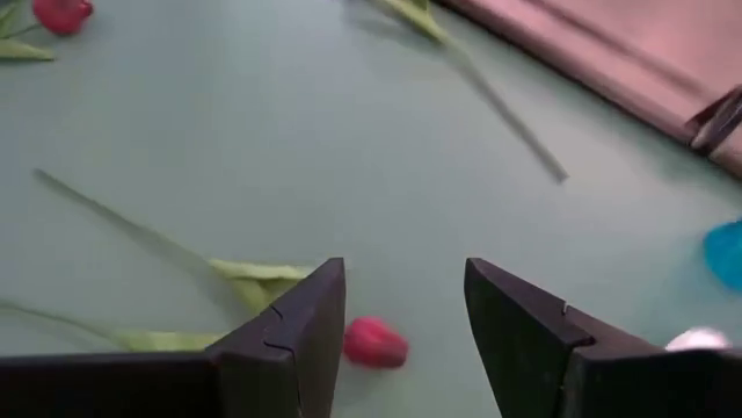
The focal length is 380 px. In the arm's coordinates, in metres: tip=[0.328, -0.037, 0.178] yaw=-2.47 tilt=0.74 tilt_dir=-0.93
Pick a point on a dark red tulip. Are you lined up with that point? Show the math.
Dark red tulip: at (373, 341)
Where the gripper would land if lowered straight down: (386, 325)
Offset right in the image ≈ -0.009 m
Offset up in the image ≈ -0.011 m
Image right, in the arm's axes = (cos(yaw), sin(yaw)) = (cos(-2.47), sin(-2.47)) = (-0.783, -0.622)
Image up, in the arm's axes = (-sin(yaw), cos(yaw)) = (0.622, -0.783)
Move = offset right * image right + offset up * image up = -0.009 * (-0.783, -0.622) + (-0.011) * (0.622, -0.783) = (0.000, 0.014) m
Target = tip + move = (0.328, -0.037) + (0.000, 0.014) = (0.328, -0.023) m
Length of the move = sqrt(0.000^2 + 0.014^2) = 0.014 m
Lined up (within 0.02 m)? 0.014 < 0.02, so yes
